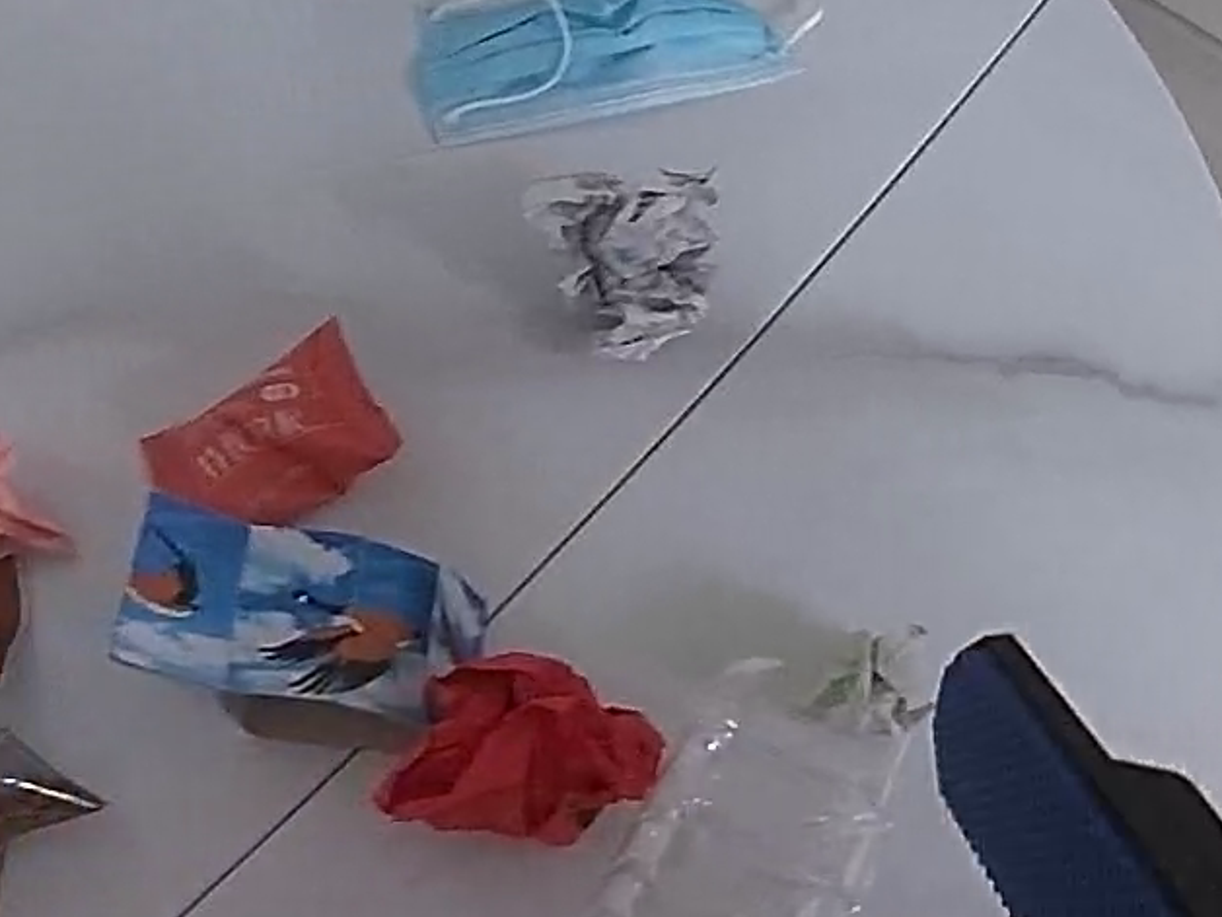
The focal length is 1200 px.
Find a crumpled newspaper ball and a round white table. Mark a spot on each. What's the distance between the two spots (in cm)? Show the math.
Crumpled newspaper ball: pixel (627, 261), depth ≈ 37.1 cm
Round white table: pixel (861, 310), depth ≈ 41.5 cm
Offset in the image plane ≈ 9.4 cm
Depth offset = 41.5 − 37.1 = 4.4 cm
Distance = √(offset in the image plane² + depth offset²) = √(9.4² + 4.4²) = 10.4 cm
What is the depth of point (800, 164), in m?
0.46
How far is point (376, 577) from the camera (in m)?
0.32
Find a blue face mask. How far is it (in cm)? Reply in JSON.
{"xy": [598, 47], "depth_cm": 46.7}
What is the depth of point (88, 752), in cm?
31.1
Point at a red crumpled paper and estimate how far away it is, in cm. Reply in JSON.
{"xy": [520, 748], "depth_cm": 27.3}
